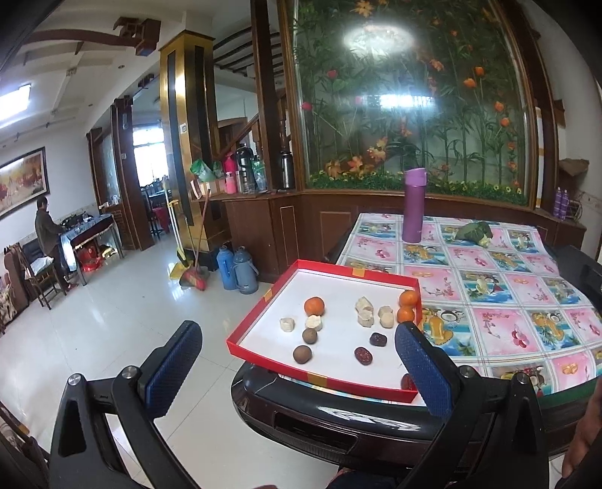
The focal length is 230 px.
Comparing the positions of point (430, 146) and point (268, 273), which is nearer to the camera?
point (430, 146)

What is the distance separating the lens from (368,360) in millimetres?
278

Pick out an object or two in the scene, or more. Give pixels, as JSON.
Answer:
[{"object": "counter", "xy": [527, 301]}]

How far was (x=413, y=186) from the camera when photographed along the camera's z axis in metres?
0.579

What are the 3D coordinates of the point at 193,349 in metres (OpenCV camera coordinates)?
(-0.048, 0.044, 0.093)

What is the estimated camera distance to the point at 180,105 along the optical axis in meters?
1.633

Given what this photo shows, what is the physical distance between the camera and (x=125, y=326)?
148.6cm

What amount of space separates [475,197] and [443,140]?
447 millimetres

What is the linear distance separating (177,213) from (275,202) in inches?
46.68

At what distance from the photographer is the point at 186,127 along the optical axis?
1.717 m

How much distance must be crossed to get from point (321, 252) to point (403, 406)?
163.0 cm

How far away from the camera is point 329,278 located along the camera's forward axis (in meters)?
0.488

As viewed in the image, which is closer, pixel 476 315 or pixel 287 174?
pixel 476 315

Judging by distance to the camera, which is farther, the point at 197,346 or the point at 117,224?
the point at 117,224

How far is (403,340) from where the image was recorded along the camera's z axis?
0.098 m

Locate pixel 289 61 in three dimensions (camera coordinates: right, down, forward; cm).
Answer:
(-6.9, -141.7, 126.8)

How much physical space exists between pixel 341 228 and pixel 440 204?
28.99 inches

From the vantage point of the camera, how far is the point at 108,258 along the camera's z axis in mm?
2971
